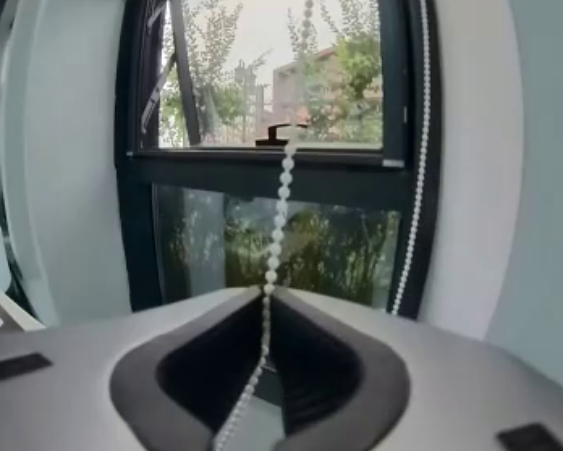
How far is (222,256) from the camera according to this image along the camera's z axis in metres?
0.846

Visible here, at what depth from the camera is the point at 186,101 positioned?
0.715 metres

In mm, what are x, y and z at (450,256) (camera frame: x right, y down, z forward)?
(225, 49, 299)

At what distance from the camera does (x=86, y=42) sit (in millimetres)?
416

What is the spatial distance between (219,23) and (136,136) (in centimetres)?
42.1

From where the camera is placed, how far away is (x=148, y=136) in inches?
25.66

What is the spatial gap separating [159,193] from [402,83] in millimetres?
744

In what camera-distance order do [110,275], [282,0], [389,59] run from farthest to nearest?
[110,275] > [282,0] > [389,59]

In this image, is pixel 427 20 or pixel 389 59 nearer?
pixel 427 20

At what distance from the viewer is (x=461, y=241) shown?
0.925 feet

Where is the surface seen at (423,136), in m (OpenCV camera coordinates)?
(0.197, -0.114, 0.295)

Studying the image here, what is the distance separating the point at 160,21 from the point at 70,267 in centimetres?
79.7

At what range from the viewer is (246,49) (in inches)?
22.03

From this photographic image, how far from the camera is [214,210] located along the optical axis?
0.778 m

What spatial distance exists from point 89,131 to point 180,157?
28.3 centimetres

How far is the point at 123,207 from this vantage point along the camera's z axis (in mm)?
655

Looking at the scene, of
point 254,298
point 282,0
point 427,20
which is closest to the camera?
point 254,298

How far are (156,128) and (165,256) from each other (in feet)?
1.440

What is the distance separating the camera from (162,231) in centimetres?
79.3

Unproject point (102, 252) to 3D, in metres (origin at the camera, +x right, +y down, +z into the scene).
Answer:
(-0.515, 0.101, 0.629)

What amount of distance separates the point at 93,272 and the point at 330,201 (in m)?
0.676

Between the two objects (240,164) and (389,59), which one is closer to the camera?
(389,59)

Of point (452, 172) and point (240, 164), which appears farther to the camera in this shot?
point (240, 164)
